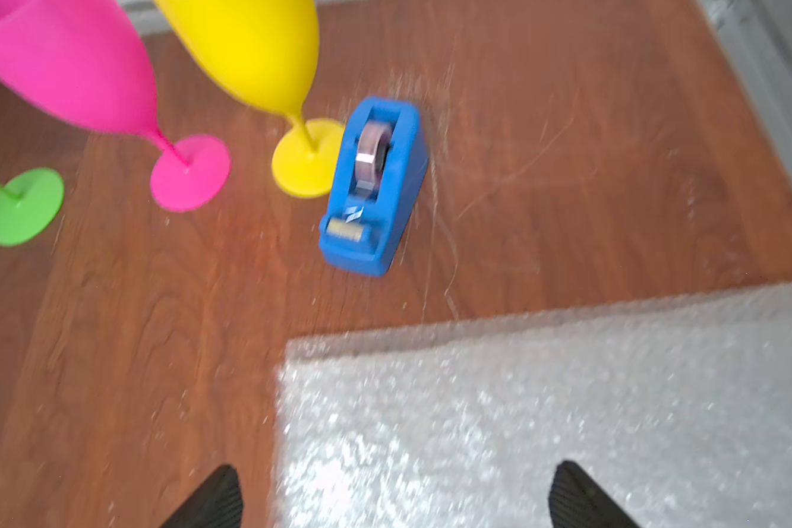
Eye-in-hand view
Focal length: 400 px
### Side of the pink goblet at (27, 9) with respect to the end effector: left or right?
left

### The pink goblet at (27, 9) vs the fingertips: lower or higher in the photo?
Higher

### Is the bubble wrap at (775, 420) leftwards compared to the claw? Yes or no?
No

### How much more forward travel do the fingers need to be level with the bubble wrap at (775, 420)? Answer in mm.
103

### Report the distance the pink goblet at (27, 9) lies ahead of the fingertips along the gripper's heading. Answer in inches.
6.6

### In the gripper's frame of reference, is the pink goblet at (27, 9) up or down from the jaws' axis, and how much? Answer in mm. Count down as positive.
-104

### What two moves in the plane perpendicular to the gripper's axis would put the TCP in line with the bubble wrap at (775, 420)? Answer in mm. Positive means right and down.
(212, 89)

